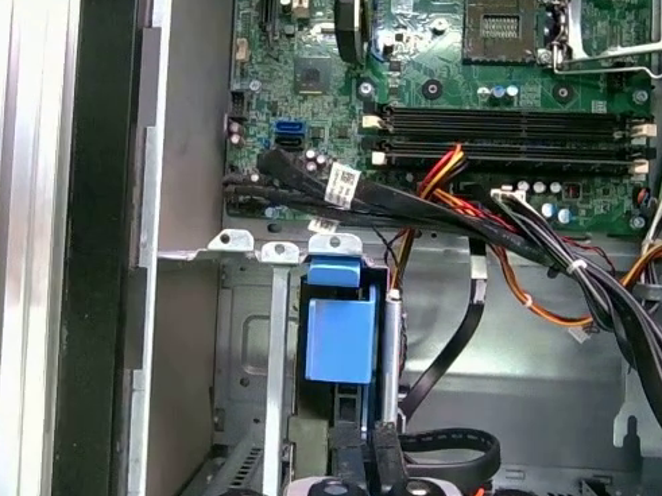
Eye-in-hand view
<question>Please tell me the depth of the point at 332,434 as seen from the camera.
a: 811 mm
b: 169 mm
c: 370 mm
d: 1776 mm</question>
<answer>b</answer>
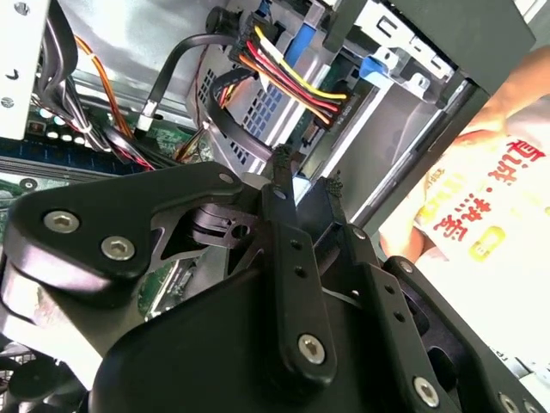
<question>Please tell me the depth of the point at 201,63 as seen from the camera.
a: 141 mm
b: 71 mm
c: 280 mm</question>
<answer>c</answer>
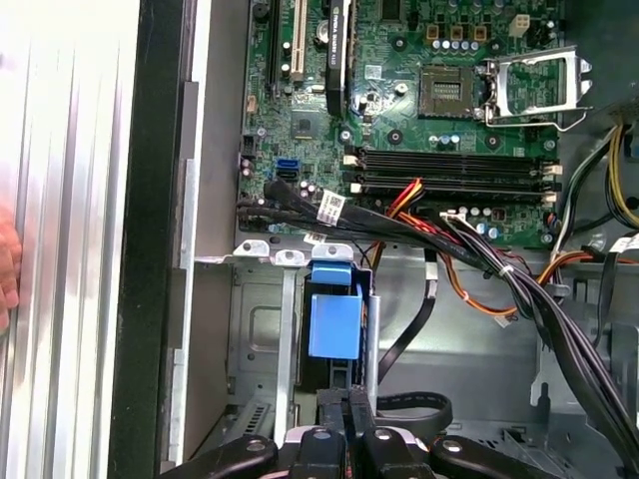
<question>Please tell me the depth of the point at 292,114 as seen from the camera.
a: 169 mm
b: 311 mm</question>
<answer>b</answer>
